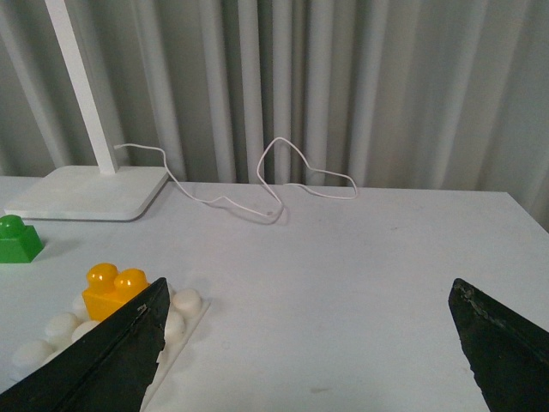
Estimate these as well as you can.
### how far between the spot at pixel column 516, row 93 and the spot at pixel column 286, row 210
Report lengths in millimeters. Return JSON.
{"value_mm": 407}

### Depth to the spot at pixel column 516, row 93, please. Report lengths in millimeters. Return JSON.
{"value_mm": 533}

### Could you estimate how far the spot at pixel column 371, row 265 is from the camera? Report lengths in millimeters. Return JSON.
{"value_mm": 413}

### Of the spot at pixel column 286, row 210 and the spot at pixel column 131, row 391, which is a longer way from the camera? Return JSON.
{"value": "spot at pixel column 286, row 210"}

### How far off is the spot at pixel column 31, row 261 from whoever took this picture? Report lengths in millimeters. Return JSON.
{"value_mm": 428}

